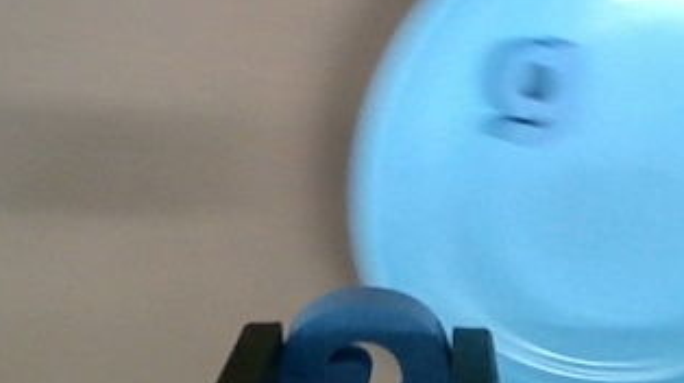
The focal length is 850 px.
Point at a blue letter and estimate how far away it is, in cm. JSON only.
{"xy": [362, 375], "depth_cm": 14.8}
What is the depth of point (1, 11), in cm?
24.4
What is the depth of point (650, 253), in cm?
28.7
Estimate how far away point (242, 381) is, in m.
0.137
